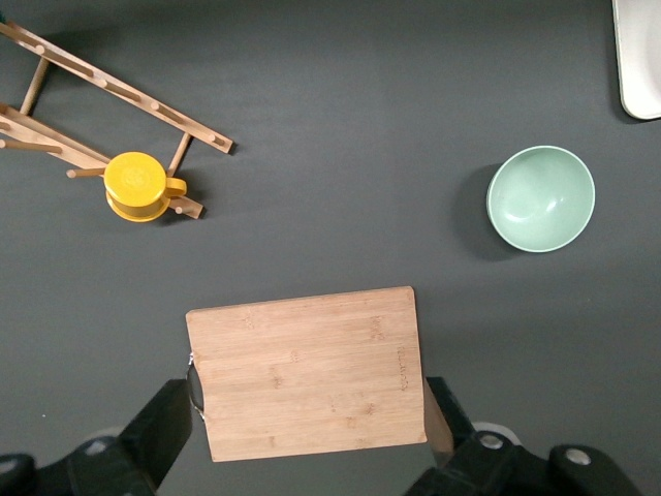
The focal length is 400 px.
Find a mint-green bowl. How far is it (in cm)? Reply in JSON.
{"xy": [540, 196], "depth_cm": 54.7}
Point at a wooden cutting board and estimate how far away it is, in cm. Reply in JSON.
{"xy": [317, 374], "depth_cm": 58.6}
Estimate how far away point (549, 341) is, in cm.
58.3
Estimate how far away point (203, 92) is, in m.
0.55
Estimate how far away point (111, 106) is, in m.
0.55
